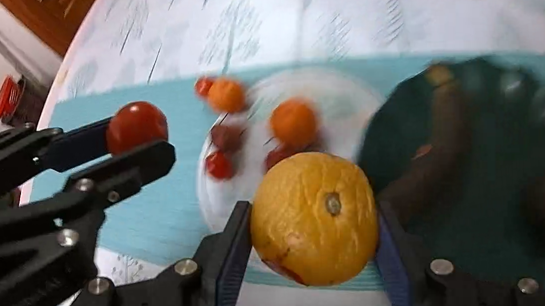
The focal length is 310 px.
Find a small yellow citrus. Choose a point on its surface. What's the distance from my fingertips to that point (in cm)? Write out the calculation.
Where the fingertips would meet: at (315, 212), depth ≈ 12.9 cm
Small yellow citrus: at (312, 216), depth ≈ 9.3 cm
Forward = object depth - fingertip depth = 9.3 - 12.9 = -3.6 cm
Right of the fingertips ≈ -0.1 cm
Down from the fingertips ≈ -0.9 cm
Straight-line distance = √(forward² + right² + down²) = √((-3.6)² + (-0.1)² + (-0.9)²) = 3.7 cm
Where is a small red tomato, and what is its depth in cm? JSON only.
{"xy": [140, 124], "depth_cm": 11.2}
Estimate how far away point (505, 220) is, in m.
0.208
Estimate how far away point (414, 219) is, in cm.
21.4
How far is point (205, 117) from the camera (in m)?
0.325
